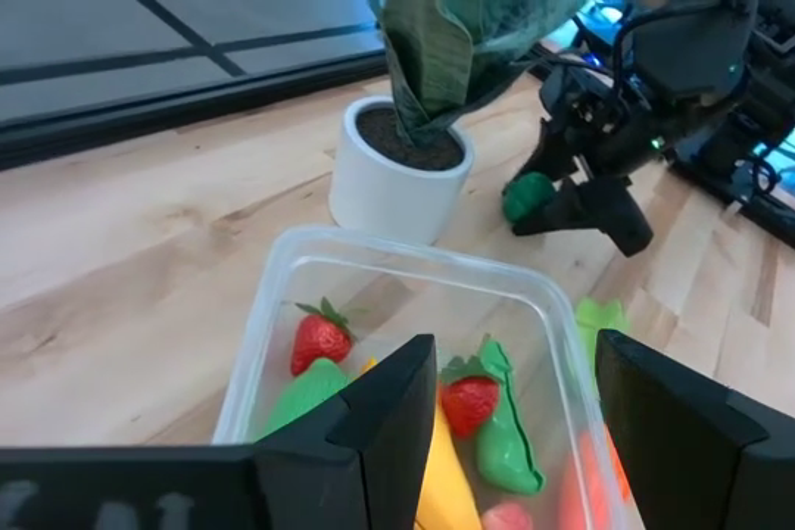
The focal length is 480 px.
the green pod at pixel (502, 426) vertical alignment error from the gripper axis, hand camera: down 11.2 centimeters
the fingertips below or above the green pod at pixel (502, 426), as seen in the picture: above
